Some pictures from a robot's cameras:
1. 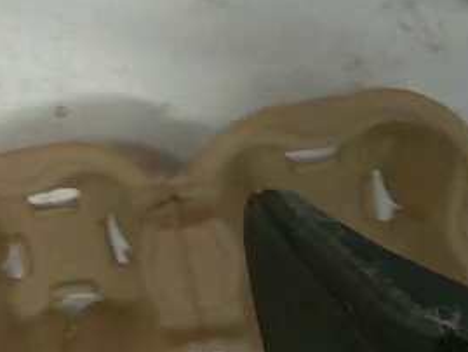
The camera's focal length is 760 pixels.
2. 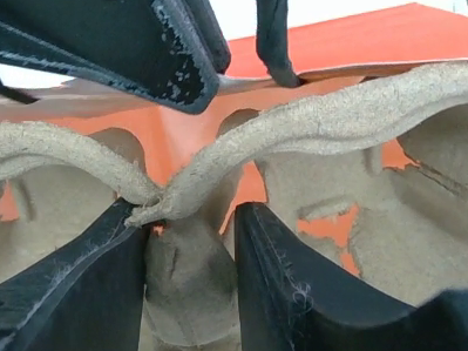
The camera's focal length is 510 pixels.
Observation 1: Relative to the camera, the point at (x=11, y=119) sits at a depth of 0.31 m.
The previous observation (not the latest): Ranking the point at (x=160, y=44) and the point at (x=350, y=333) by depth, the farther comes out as the point at (x=160, y=44).
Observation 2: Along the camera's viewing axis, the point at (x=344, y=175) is 0.16 m out.
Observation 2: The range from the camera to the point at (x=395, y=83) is 0.11 m.
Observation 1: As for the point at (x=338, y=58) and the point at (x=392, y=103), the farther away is the point at (x=338, y=58).
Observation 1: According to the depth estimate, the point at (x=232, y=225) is 0.28 m from the camera.
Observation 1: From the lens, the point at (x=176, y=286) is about 0.28 m away.
